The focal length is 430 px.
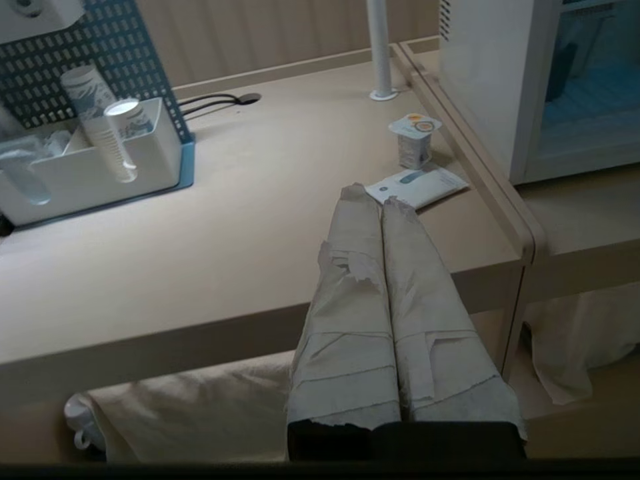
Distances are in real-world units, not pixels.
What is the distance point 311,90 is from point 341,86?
0.209 ft

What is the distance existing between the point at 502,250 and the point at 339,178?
0.275 meters

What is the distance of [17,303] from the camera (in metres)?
0.601

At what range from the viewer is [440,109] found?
0.734 m

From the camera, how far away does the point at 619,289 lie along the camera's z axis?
2.463 feet

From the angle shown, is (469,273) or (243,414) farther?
(243,414)

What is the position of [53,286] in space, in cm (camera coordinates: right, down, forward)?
(-36.5, 6.4, 61.3)

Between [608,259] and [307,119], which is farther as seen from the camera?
[307,119]

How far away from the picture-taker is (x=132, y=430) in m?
0.862

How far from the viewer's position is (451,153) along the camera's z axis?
0.674m

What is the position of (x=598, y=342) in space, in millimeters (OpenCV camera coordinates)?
(543, 200, 817)

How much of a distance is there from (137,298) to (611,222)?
0.601 m

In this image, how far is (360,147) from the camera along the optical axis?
73.6cm

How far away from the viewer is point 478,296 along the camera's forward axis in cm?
54.0

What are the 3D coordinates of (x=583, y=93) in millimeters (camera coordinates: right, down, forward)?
(400, -224, 640)

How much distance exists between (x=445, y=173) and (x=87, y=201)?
57.0cm

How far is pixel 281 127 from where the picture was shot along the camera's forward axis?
33.04 inches

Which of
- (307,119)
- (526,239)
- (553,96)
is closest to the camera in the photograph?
(526,239)

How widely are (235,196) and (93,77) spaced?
28.7 cm

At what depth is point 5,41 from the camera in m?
0.608

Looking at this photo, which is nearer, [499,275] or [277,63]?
[499,275]

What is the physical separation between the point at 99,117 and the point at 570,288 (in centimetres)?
74.0

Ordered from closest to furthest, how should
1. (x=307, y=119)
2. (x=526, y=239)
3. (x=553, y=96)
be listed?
(x=526, y=239)
(x=553, y=96)
(x=307, y=119)
